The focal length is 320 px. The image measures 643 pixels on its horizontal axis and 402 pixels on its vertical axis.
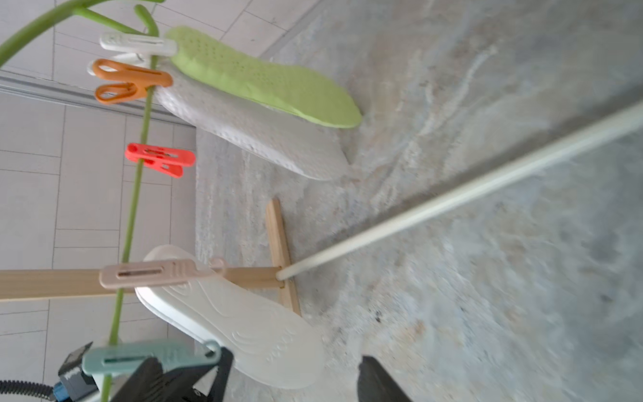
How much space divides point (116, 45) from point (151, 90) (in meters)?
0.039

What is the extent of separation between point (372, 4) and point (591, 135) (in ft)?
0.831

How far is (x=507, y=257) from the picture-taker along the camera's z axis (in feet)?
0.968

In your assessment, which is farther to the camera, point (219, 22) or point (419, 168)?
point (219, 22)

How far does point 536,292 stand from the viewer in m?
0.281

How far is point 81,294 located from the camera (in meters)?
0.296

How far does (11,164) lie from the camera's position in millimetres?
555

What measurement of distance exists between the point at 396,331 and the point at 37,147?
0.759 meters

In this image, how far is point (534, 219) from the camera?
28.4 centimetres

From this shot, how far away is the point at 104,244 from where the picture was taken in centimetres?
67.3

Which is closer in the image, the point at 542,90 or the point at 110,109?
the point at 542,90

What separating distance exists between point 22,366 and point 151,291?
1.895 feet

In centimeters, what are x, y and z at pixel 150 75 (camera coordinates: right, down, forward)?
(-13.6, -9.3, 23.1)

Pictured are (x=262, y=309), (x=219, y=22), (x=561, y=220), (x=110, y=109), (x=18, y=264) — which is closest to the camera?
(x=561, y=220)

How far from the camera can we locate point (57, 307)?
599 mm

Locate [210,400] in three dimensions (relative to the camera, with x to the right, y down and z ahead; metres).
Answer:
(-0.111, 0.183, 0.310)

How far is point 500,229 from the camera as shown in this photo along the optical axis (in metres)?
0.299

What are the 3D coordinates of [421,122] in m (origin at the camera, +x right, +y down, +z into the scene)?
(0.095, -0.074, 0.350)

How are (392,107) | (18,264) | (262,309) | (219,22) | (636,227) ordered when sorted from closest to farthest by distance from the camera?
(636,227), (262,309), (392,107), (219,22), (18,264)

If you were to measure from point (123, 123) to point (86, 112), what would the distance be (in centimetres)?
8.3

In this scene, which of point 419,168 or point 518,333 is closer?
point 518,333

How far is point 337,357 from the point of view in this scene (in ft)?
1.367

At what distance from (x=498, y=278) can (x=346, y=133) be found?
214mm
